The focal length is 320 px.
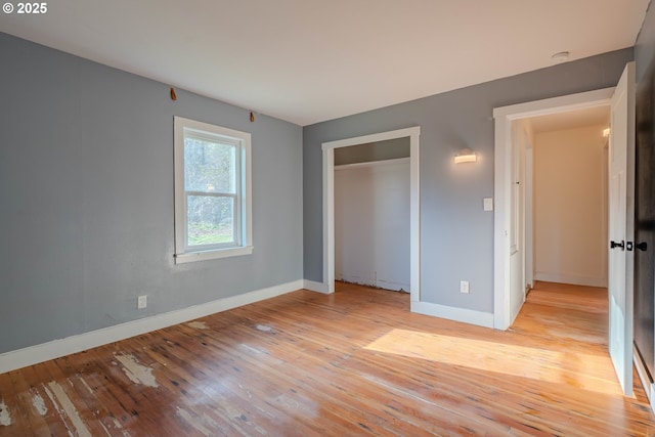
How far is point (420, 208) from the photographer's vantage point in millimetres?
3777

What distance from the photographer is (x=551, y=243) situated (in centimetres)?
547

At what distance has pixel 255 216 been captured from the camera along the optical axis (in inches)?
168

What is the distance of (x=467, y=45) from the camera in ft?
8.43

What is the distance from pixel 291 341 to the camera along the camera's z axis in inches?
118

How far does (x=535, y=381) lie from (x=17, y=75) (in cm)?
440

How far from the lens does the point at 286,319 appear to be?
3574 mm

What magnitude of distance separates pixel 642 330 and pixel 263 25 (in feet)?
11.6

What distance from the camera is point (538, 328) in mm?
3271

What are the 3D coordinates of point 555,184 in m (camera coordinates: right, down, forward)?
(3.81, -0.57, 5.39)

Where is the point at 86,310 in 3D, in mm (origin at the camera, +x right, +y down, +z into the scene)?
(-2095, 801, 2801)

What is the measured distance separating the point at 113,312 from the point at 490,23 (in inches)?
154

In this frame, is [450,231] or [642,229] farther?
[450,231]

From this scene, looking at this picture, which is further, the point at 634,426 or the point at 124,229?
the point at 124,229

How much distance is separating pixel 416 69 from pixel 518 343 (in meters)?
2.67

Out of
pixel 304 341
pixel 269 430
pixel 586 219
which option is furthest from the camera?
pixel 586 219

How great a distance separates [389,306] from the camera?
13.3 feet

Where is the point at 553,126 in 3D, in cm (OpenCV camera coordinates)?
(350, -143, 499)

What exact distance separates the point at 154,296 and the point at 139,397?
4.46 feet

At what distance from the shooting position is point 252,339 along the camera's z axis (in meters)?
3.03

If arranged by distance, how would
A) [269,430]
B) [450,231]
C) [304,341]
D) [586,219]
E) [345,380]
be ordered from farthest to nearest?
[586,219], [450,231], [304,341], [345,380], [269,430]

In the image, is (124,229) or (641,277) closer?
(641,277)

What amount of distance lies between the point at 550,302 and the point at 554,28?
333cm
